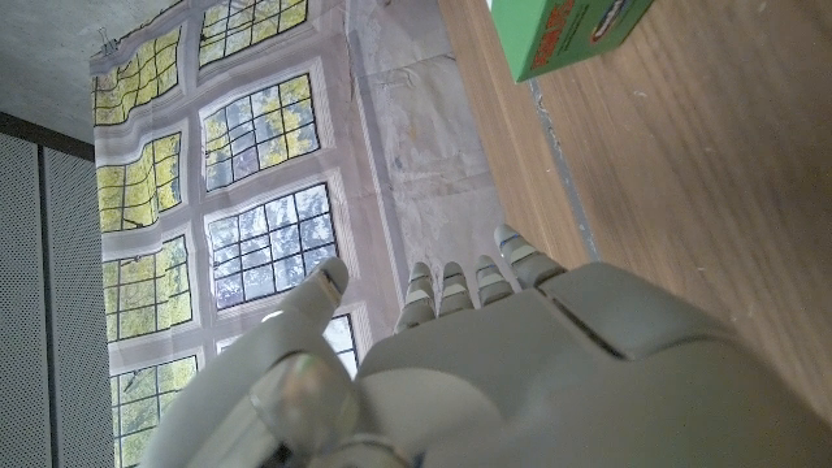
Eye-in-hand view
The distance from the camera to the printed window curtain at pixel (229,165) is 0.626 m.
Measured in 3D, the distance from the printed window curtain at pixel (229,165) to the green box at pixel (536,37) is 0.674 m.
